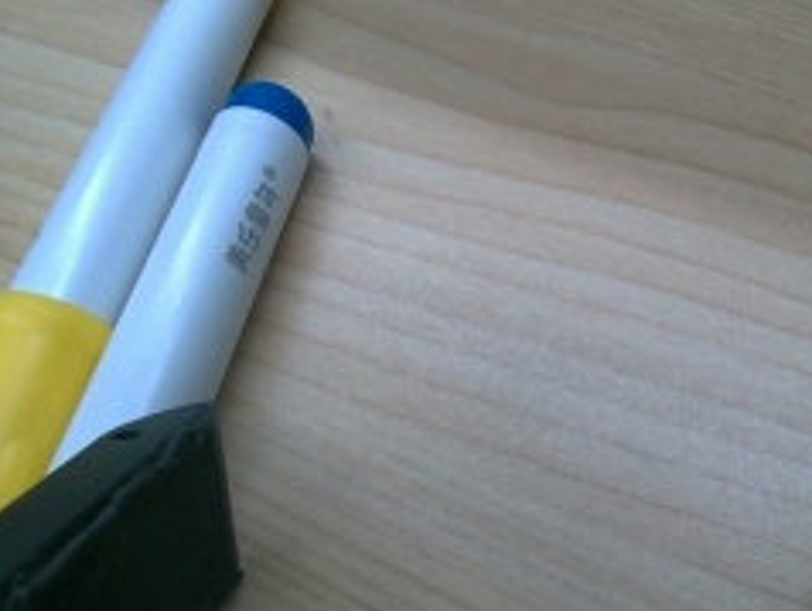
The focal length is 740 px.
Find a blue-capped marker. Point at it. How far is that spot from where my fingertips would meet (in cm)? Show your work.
Where the fingertips would meet: at (579, 428), depth ≈ 11.2 cm
Blue-capped marker: at (199, 271), depth ≈ 9.9 cm
Ahead = object depth - fingertip depth = 9.9 - 11.2 = -1.3 cm
Right of the fingertips ≈ -5.2 cm
Down from the fingertips ≈ -2.2 cm
Total distance = √(ahead² + right² + down²) = √((-1.3)² + (-5.2)² + (-2.2)²) = 5.8 cm
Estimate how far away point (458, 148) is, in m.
0.128
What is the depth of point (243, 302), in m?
0.104
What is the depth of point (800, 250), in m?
0.119
